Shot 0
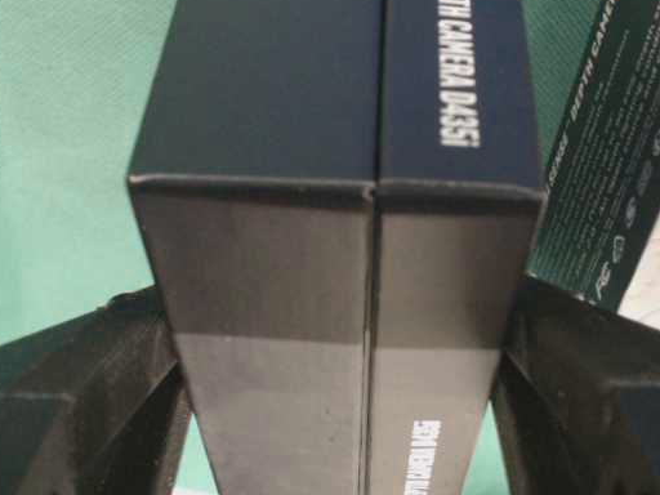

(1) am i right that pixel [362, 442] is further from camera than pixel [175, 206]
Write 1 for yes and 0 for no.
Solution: 1
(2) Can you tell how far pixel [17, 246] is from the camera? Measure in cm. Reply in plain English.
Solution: Its depth is about 28.0 cm.
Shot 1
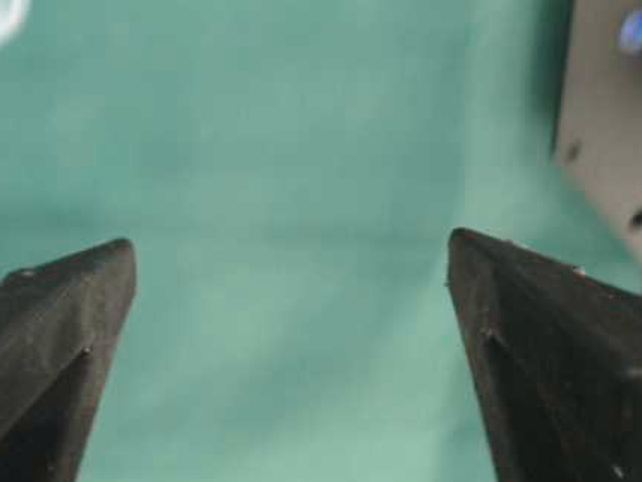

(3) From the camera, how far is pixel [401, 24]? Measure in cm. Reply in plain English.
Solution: That's 38.7 cm.
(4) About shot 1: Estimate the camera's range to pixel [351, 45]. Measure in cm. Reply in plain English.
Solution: Close to 39.1 cm.
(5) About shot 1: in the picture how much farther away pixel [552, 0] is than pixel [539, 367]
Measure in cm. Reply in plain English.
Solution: Around 26.1 cm, I think.
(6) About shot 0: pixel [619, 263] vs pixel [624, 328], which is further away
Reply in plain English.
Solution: It would be pixel [619, 263].
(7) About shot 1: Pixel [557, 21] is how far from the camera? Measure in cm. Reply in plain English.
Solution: It's 38.5 cm away.
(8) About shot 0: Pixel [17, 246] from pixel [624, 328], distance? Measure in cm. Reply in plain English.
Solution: Straight line: 22.0 cm.
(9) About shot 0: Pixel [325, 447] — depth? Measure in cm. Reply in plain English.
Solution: About 13.4 cm.
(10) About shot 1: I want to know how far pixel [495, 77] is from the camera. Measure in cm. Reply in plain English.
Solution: The camera is 39.4 cm from pixel [495, 77].
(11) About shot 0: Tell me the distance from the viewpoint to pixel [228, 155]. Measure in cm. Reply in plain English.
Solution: It's roughly 9.5 cm from the lens.
